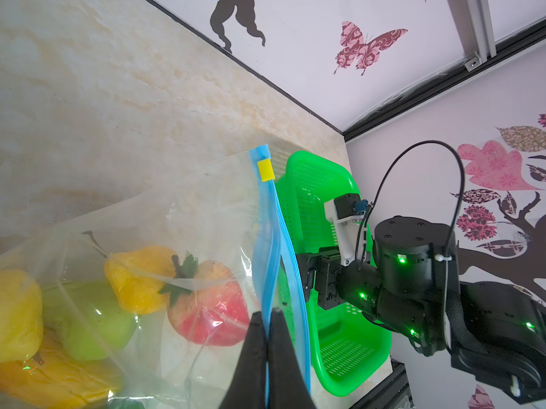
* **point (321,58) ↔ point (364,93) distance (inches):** 8.7
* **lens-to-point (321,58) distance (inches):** 24.1
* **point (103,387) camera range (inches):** 8.3
